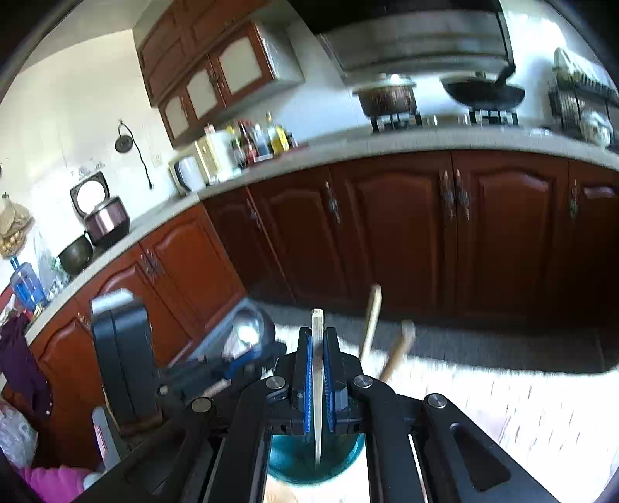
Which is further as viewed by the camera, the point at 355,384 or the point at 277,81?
the point at 277,81

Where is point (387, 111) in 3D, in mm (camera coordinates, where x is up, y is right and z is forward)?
(584, 269, 675)

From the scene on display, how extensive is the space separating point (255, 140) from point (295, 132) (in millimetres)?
272

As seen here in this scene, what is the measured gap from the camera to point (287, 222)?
976 millimetres

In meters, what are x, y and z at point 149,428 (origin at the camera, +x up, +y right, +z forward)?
(-0.072, -0.076, 0.074)

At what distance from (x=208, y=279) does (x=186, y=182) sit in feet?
1.898

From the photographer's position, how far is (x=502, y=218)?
1.743 feet

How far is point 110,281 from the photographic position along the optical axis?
0.783m

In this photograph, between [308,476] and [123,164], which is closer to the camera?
[308,476]

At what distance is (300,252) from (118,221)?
0.926m

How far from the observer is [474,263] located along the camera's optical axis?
0.668 m

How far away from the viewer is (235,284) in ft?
4.674

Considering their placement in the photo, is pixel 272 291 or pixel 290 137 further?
pixel 272 291

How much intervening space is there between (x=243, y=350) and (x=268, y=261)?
101.9cm

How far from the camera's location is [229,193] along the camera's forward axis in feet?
3.391

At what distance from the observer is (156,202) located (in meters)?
1.381

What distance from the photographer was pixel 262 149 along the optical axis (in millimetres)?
1150
